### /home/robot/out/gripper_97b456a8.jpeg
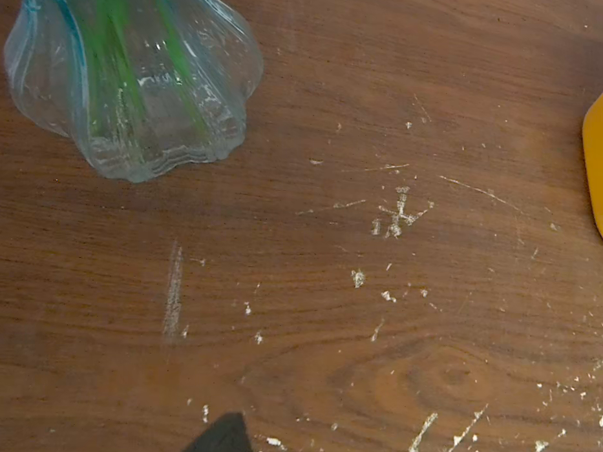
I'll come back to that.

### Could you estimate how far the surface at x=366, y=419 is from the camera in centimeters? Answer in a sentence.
It's 26.4 centimetres away.

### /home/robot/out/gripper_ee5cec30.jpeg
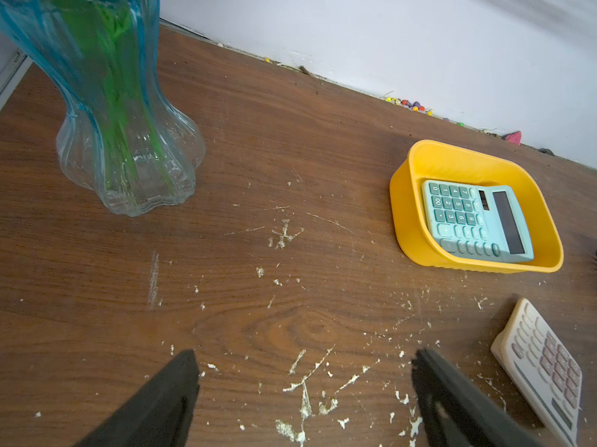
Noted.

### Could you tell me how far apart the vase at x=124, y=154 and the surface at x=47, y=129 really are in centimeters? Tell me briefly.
Around 15.4 centimetres.

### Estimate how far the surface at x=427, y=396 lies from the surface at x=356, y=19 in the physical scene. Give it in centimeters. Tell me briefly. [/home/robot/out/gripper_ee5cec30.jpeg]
approx 45.0 centimetres

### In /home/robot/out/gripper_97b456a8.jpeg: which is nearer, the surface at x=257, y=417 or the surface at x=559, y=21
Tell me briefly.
The surface at x=257, y=417, by the look of it.

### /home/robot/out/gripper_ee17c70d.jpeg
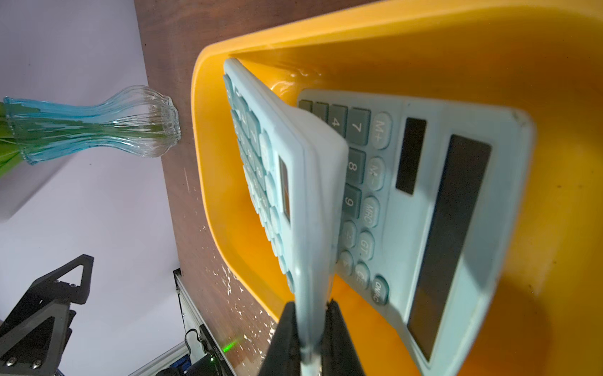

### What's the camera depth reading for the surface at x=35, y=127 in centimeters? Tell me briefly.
32.0 centimetres from the camera.

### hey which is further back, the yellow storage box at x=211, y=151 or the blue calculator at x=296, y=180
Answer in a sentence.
The yellow storage box is farther.

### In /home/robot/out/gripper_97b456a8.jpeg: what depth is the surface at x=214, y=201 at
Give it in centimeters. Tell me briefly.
Somewhere near 29.8 centimetres.

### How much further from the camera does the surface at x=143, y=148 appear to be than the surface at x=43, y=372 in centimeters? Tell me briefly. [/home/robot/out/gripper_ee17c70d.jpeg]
Something like 12.9 centimetres.

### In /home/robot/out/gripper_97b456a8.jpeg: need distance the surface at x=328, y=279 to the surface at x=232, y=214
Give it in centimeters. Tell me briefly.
About 7.1 centimetres, straight-line.

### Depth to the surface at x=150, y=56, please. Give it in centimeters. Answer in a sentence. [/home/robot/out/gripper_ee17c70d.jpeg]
The depth is 45.9 centimetres.

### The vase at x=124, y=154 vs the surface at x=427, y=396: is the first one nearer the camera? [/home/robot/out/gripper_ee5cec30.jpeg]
No.

